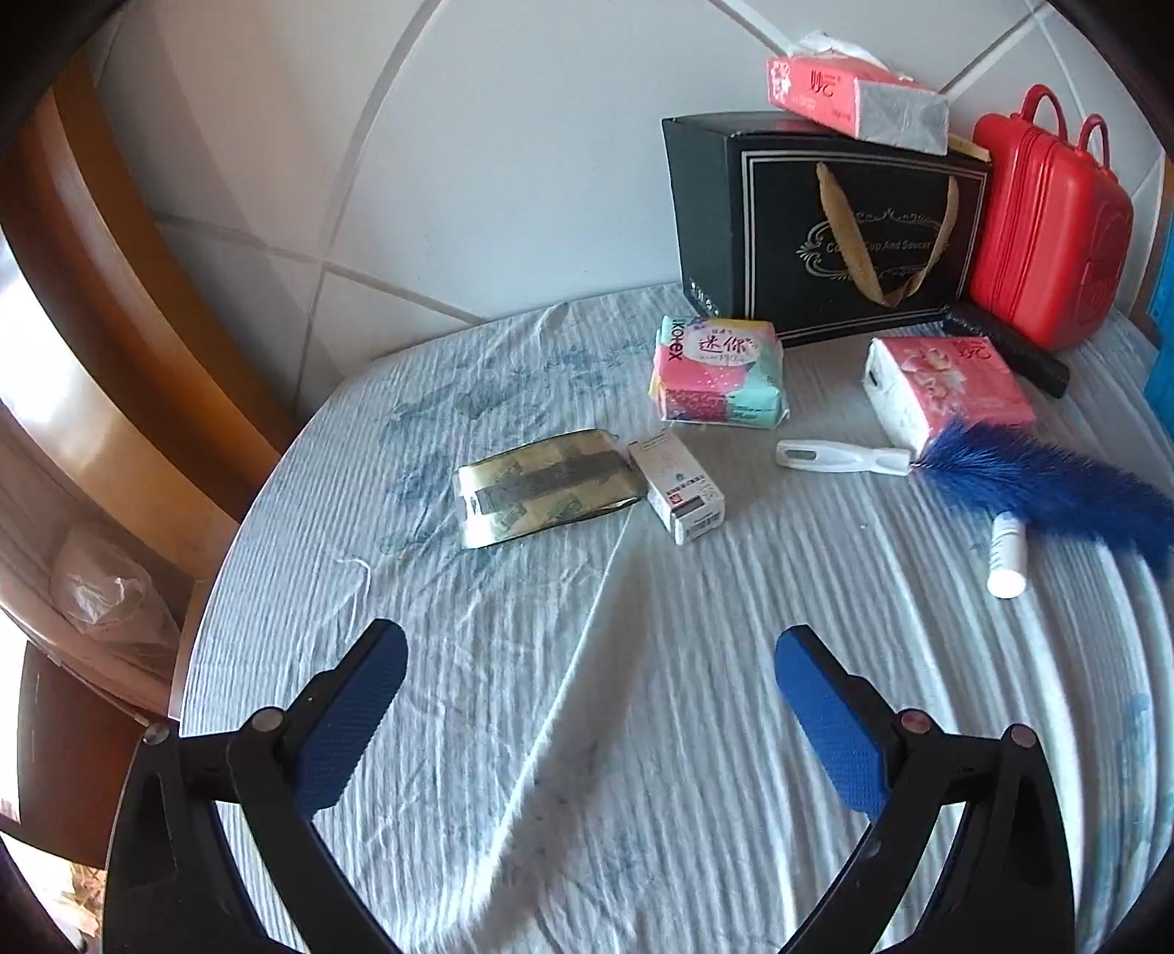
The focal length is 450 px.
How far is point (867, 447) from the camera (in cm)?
26.7
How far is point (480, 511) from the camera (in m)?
0.242
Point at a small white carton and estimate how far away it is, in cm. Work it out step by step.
Position in the image: (687, 498)
Endpoints: (648, 439), (706, 531)
Size in the image = √((706 − 648)² + (531 − 439)²) = 109 px
Real size ≈ 6.4 cm
Depth = focal length × real size / size in the image = 450 × 6.4 / 109 = 26.4 cm
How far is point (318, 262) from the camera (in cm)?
36.8
